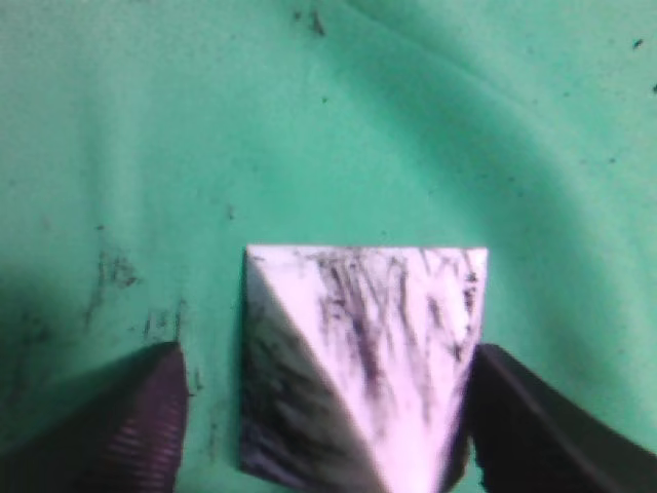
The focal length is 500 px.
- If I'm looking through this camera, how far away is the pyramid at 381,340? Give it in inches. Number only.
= 4.1
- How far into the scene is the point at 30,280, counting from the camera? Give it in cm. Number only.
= 11.5
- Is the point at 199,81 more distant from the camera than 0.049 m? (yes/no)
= Yes
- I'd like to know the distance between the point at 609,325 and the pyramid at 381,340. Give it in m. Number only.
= 0.064
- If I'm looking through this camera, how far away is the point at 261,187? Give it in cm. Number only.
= 11.5
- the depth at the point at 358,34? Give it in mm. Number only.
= 113
